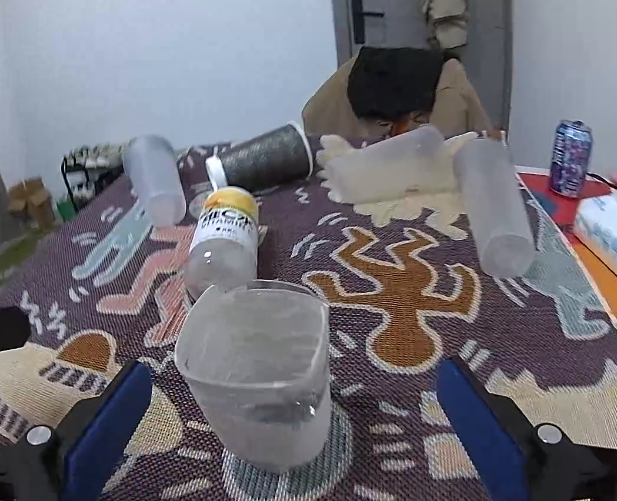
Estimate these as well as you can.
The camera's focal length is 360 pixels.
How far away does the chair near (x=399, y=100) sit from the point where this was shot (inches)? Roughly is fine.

The camera is separated from the chair near (x=399, y=100) by 37 inches.

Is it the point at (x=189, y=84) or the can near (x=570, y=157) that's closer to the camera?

Depth-wise, of the point at (x=189, y=84) and the can near (x=570, y=157), the nearer is the can near (x=570, y=157).

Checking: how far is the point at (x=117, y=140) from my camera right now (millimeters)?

Relative to the camera, the point at (x=117, y=140) sits at a depth of 1908 millimeters.

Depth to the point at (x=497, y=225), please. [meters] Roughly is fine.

Along the camera's viewing axis, the point at (x=497, y=225) is 0.31 meters out.

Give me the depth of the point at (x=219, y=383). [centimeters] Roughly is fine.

The point at (x=219, y=383) lies at roughly 13 centimeters from the camera.

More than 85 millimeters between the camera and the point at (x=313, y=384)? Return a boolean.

true

